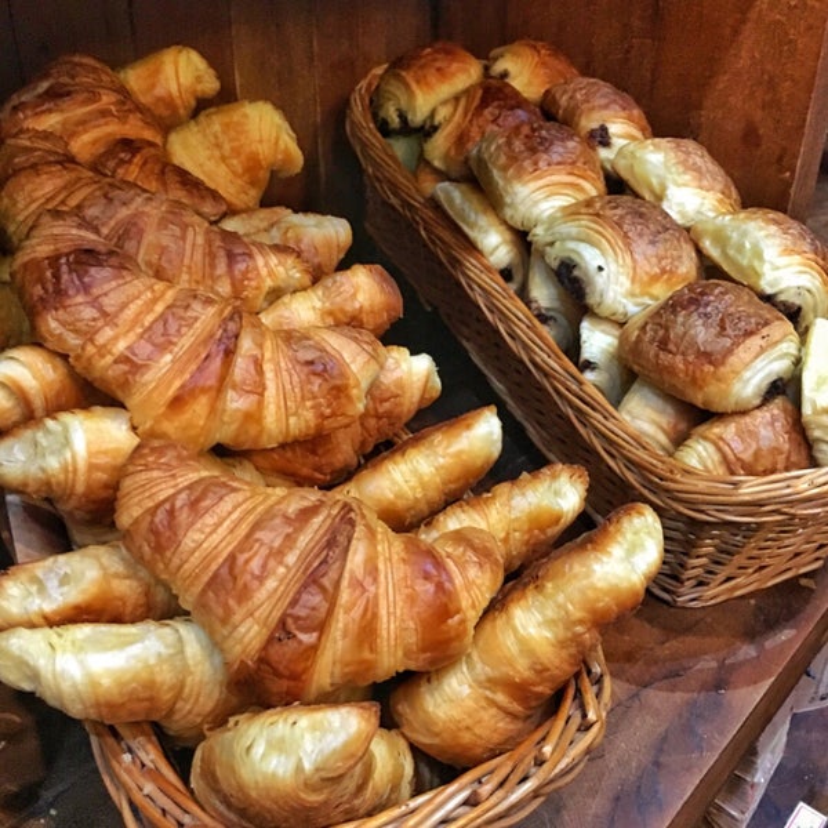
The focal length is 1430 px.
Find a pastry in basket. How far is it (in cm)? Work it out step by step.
Pixel: (301, 576)
Edges: (116, 512), (469, 634)
Span in the image = √((469 - 116)² + (634 - 512)²) = 373 px
True span ≈ 14.8 cm
Depth = focal length · true span / span in the image = 1430 · 14.8 / 373 = 56.7 cm
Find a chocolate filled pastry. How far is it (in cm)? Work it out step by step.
Pixel: (712, 347)
Edges: (620, 336), (798, 356)
Span in the image = √((798 - 620)² + (356 - 336)²) = 179 px
True span ≈ 8.8 cm
Depth = focal length · true span / span in the image = 1430 · 8.8 / 179 = 70.3 cm
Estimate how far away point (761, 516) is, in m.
0.669
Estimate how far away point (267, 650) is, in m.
0.552
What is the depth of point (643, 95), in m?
0.904
